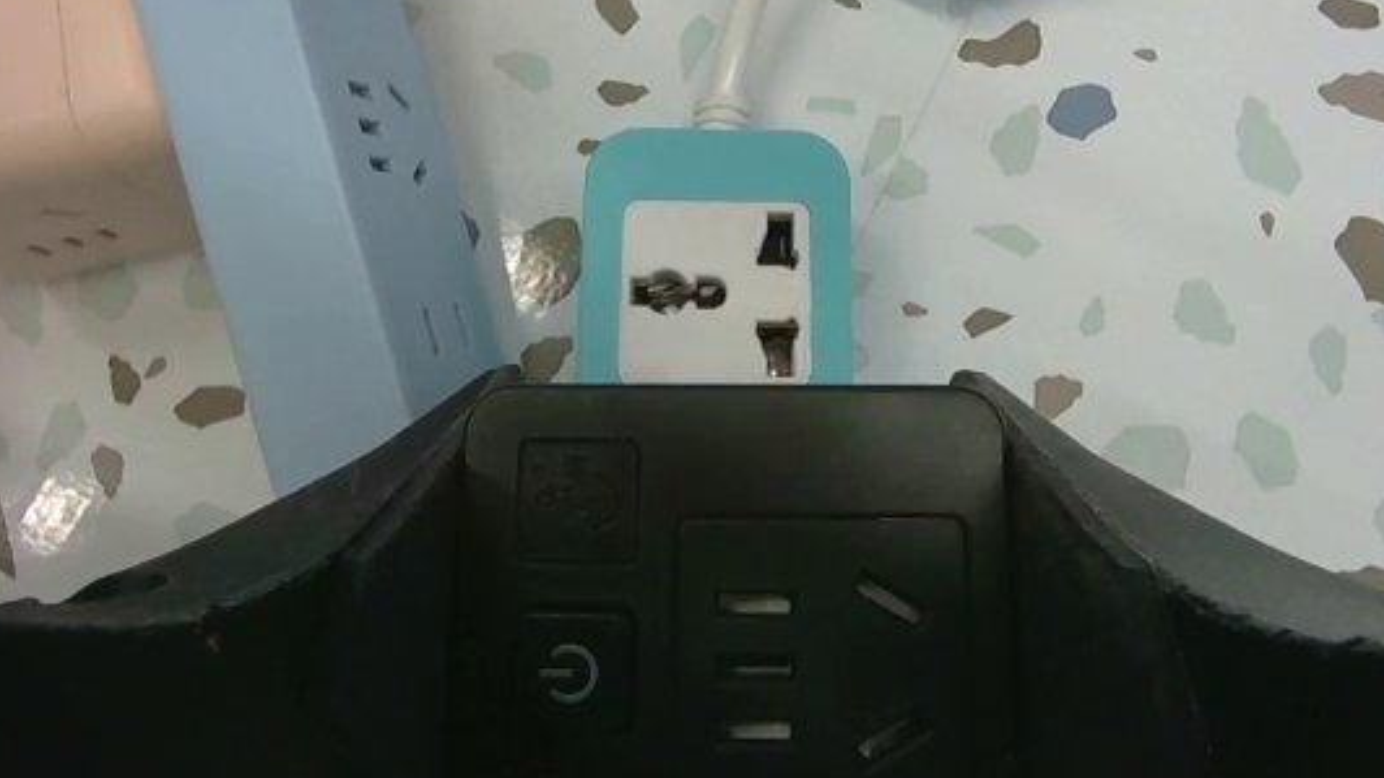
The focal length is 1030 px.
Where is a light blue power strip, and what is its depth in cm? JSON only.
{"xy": [295, 84], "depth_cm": 15.4}
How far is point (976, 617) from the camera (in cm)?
10.3
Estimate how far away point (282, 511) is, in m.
0.094
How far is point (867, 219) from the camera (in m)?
0.217
